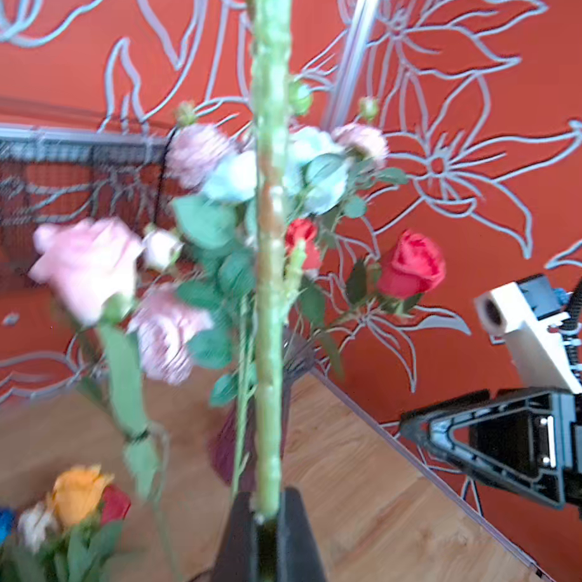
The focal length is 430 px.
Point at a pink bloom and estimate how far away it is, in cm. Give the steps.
Position in the image: (90, 252)
Opposite edges: (56, 294), (122, 223)
Size in the image = √((122 - 56)² + (294 - 223)²) = 97 px
Real size ≈ 5.4 cm
Depth = focal length × real size / size in the image = 430 × 5.4 / 97 = 23.9 cm
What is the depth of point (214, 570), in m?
0.071
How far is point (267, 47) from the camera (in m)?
0.065
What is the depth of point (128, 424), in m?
0.253
